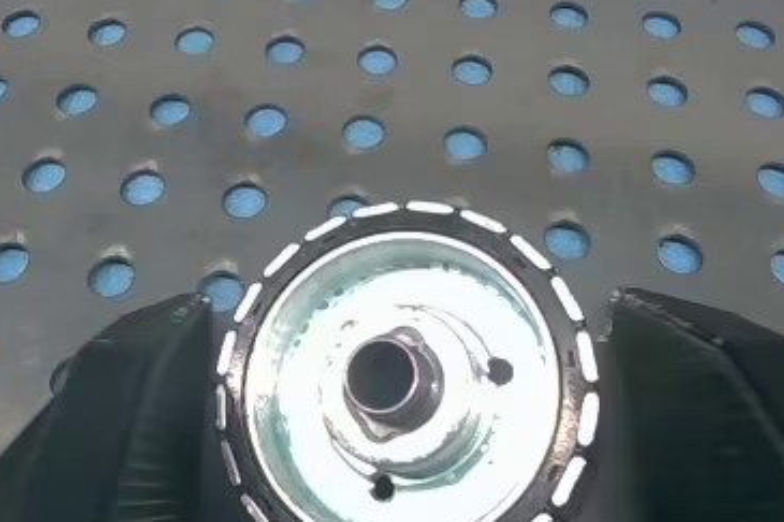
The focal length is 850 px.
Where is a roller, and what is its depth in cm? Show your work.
Position in the image: (400, 392)
Opposite edges: (215, 413), (596, 381)
Apparent size = sqrt((596 - 215)**2 + (413 - 381)**2) = 382 px
True size ~ 4.2 cm
Depth = focal length * true size / apparent size = 850 * 4.2 / 382 = 9.3 cm
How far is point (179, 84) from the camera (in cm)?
14.2
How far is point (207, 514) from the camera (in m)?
0.10
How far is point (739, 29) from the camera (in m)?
0.15
